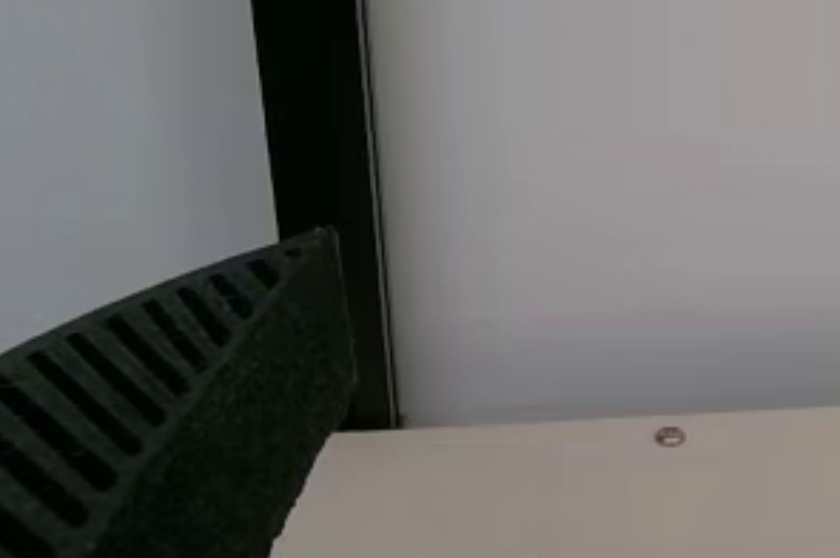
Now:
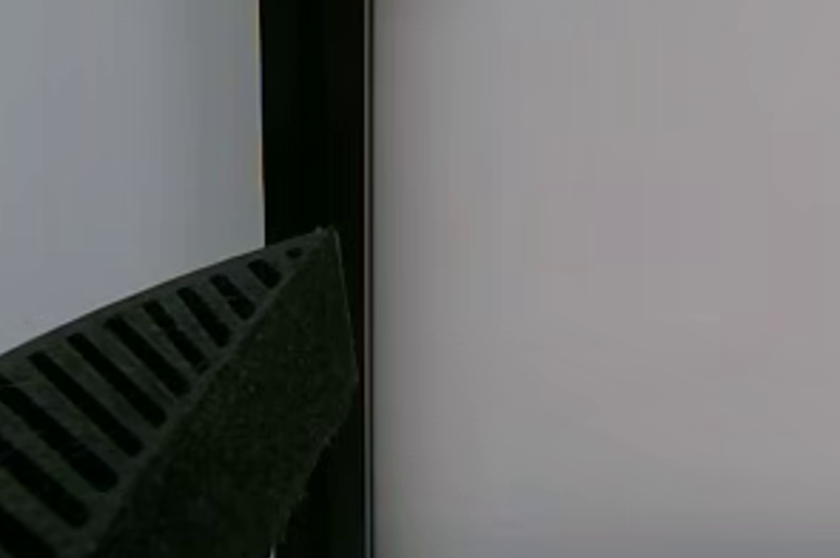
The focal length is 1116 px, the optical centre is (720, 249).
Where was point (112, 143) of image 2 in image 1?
out of view
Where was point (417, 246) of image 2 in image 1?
[414, 39]
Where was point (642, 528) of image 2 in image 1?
[662, 324]
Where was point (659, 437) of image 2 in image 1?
[676, 231]
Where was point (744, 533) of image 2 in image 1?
[766, 327]
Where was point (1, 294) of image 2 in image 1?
out of view
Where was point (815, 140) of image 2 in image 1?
out of view
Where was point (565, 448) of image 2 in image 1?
[580, 246]
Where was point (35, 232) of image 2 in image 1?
[15, 38]
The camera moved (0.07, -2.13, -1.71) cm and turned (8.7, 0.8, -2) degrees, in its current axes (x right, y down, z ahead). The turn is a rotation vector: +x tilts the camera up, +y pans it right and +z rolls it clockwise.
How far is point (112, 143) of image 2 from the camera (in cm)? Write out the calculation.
Match in image 1: out of view, so can't triangulate
Depth ≈ 48.8 cm
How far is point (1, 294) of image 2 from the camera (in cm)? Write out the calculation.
Match in image 1: out of view, so can't triangulate
Depth ≈ 49.6 cm
